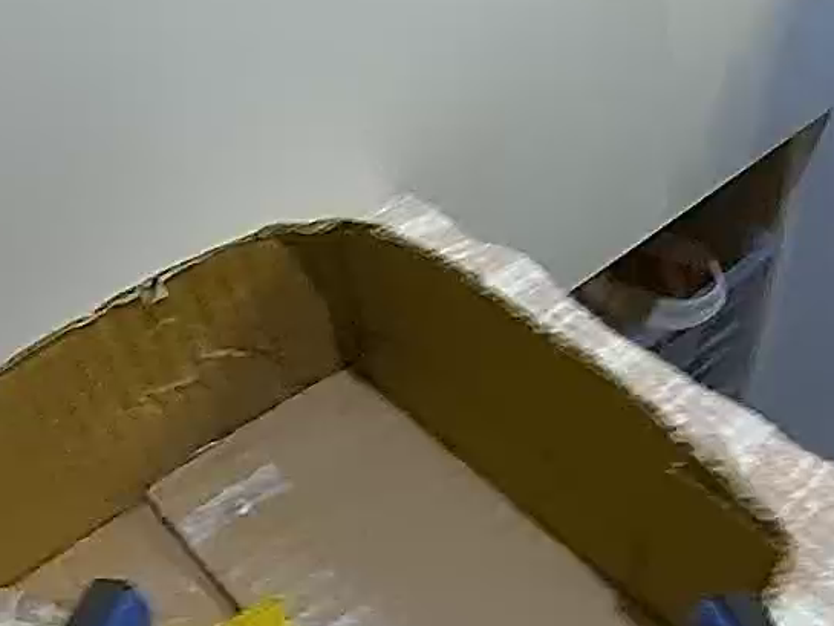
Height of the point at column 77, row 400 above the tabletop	42 millimeters.
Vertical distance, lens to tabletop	221 millimeters.
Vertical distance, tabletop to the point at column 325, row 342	16 millimeters.
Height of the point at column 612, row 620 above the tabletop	0 millimeters.
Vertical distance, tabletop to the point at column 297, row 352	18 millimeters.
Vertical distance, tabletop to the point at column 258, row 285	45 millimeters.
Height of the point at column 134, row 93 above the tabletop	83 millimeters.
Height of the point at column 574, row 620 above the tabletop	0 millimeters.
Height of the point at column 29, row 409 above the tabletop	47 millimeters.
